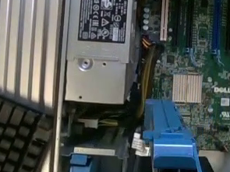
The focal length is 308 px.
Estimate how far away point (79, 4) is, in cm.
32.9
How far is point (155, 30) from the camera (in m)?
0.47
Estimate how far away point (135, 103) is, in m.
0.40
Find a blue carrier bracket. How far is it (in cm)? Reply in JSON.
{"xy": [171, 146], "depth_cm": 11.6}
